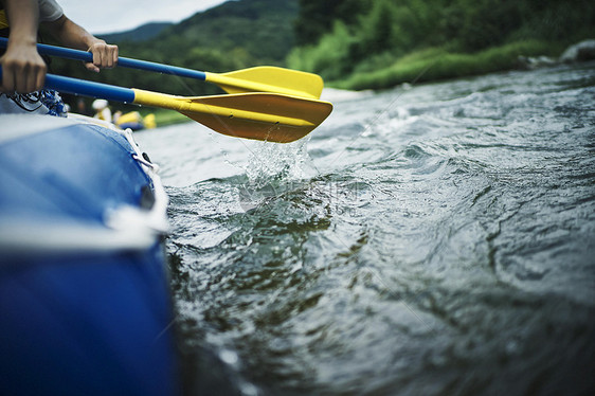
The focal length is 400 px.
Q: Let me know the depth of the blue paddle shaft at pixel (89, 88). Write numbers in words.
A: Eighty-nine centimetres.
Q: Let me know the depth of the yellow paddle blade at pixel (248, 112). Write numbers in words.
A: One hundred eleven centimetres.
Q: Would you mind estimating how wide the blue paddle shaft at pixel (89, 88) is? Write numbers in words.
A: Three centimetres.
